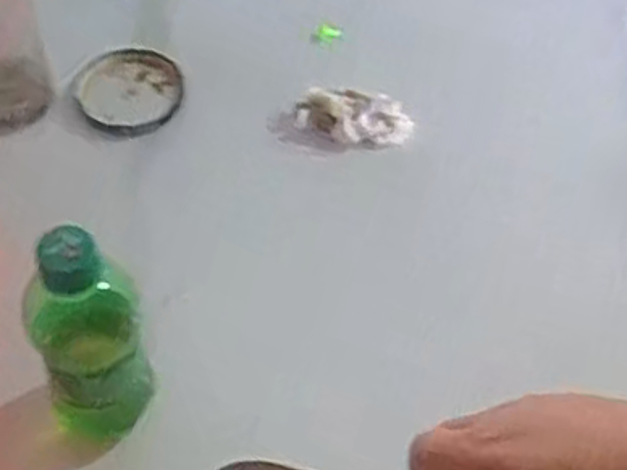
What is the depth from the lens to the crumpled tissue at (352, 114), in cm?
68.5
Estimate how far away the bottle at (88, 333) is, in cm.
51.4
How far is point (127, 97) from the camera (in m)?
0.72
